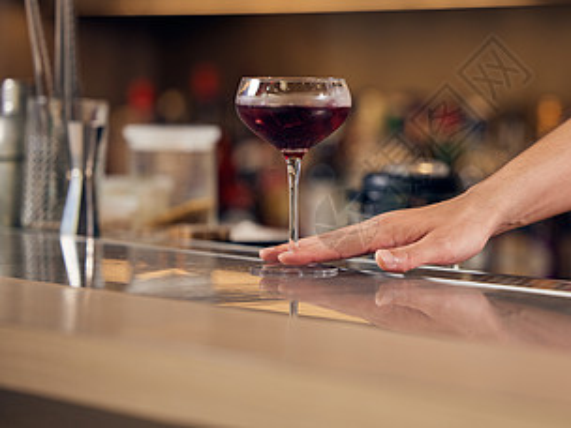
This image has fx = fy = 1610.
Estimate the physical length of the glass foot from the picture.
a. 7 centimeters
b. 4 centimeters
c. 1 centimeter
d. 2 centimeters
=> a.
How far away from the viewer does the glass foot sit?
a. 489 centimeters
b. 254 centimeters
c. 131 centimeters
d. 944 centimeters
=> c.
